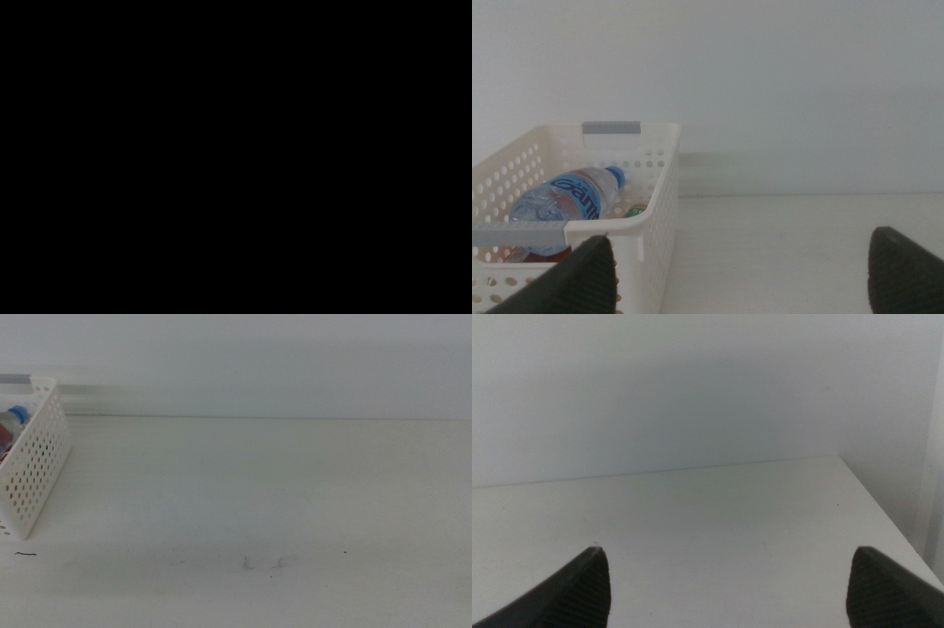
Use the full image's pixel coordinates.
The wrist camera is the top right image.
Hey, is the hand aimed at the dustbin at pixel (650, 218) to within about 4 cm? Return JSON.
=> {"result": false}
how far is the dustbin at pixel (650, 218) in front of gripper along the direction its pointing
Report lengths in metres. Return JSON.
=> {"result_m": 0.168}
